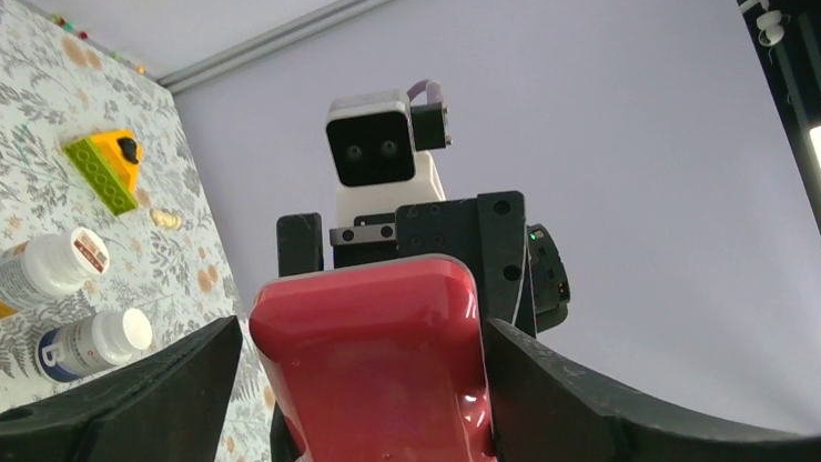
How big is the sideways gap from the hand to the white pill bottle at (38, 271), and which way (inches)? No need to be exact.
Answer: left 9 inches
Would the white pill bottle at (38, 271) remain out ahead of the end effector after it moves 2.7 inches forward?
Answer: yes
